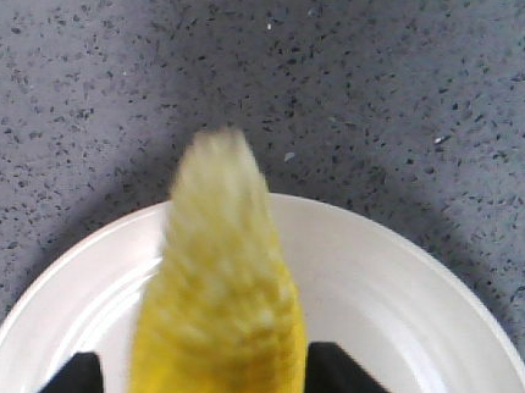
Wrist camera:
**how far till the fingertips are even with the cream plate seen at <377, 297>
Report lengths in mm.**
71

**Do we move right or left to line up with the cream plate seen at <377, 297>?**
right

